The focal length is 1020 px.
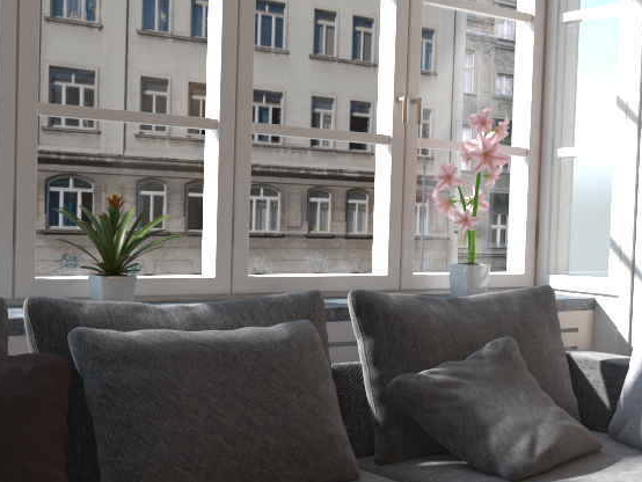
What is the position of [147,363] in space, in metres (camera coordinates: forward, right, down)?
(2.36, -0.39, 0.28)

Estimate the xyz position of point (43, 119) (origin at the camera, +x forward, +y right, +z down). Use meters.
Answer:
(52.12, -13.67, -5.98)

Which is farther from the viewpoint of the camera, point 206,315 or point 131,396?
point 206,315

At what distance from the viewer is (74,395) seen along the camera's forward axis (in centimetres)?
238

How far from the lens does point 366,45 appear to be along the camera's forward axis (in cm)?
5248

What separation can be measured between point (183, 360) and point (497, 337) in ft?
3.58

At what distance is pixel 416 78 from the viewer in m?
3.72

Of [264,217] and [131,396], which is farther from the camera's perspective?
[264,217]

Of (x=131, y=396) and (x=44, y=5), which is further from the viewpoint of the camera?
(x=44, y=5)

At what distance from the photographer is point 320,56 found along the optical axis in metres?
52.5

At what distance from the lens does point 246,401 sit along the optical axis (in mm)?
2429

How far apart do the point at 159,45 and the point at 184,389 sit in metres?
51.7

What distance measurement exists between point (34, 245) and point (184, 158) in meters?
50.1

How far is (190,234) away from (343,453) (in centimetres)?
5039

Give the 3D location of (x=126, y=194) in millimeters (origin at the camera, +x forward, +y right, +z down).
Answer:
(52436, -9689, -2342)

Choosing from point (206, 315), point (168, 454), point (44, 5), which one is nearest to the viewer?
point (168, 454)

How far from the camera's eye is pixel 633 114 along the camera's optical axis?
369cm

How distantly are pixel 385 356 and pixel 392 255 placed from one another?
863mm

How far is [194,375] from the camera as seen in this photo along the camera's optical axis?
2.40 meters

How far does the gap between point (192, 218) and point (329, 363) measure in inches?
1974

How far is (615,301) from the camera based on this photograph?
3759mm

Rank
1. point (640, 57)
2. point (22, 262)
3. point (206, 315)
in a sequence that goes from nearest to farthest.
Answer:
point (206, 315)
point (22, 262)
point (640, 57)

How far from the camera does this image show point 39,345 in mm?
2414
